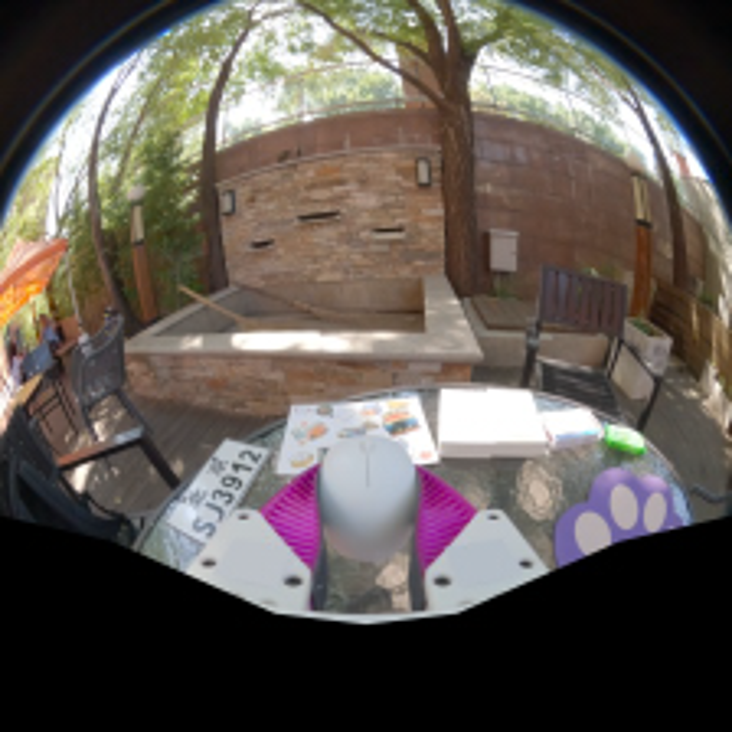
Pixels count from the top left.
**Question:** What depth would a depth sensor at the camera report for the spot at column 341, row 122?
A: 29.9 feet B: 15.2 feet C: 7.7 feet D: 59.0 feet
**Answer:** C

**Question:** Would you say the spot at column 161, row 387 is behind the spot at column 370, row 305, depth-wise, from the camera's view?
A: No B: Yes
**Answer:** A

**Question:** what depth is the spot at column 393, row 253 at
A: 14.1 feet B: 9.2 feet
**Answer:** B

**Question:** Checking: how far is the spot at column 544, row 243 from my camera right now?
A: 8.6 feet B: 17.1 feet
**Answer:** A

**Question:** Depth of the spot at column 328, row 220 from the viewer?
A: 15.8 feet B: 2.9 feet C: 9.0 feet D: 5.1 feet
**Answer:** C

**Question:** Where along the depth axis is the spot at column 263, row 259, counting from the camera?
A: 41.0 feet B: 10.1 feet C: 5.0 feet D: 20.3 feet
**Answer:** B

